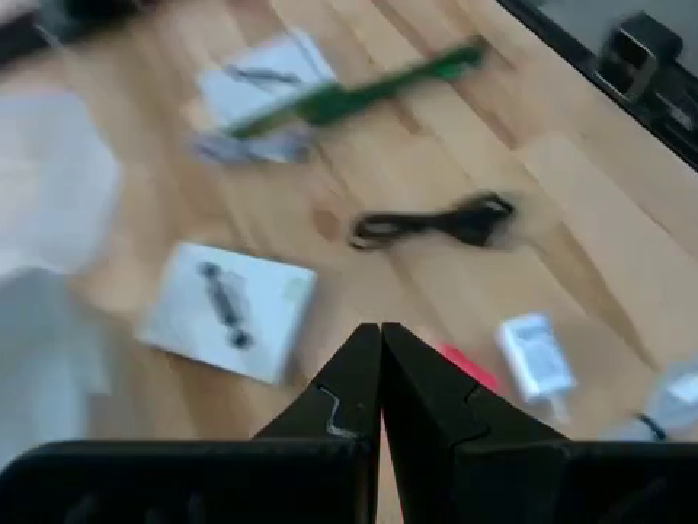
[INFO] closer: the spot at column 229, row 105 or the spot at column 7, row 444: the spot at column 7, row 444
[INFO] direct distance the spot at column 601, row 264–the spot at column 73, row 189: 40.2 cm
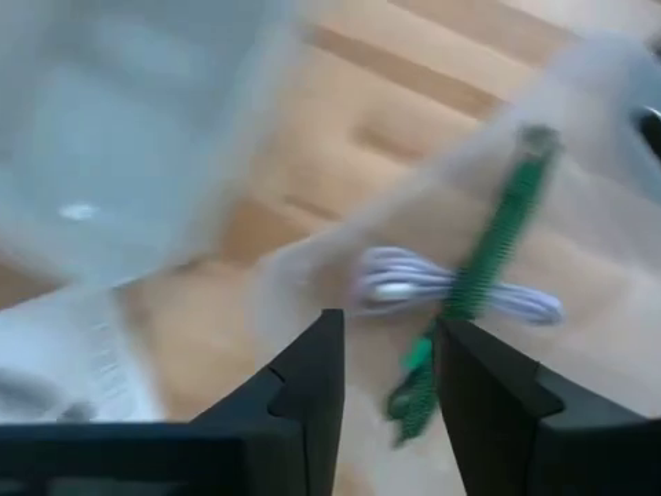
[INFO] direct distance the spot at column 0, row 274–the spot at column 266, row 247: 14.3 cm
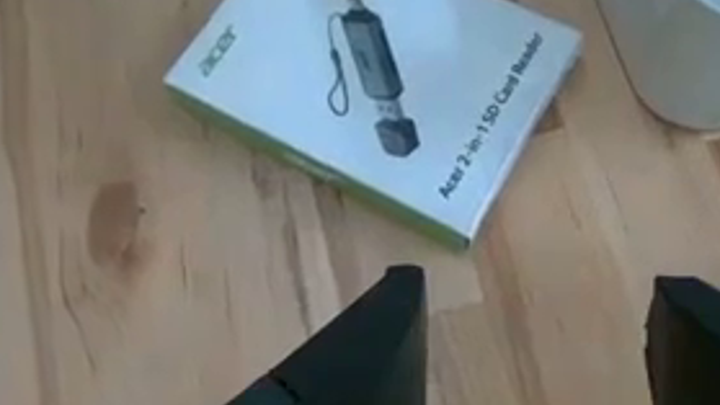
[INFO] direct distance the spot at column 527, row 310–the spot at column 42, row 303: 15.1 cm
